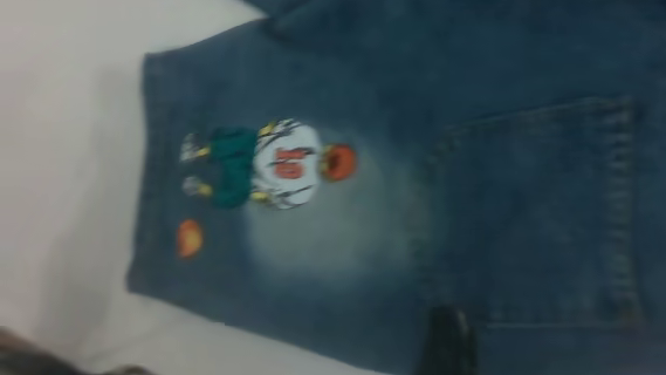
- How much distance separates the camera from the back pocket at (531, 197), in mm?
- 380 millimetres
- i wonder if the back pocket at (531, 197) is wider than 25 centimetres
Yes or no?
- no
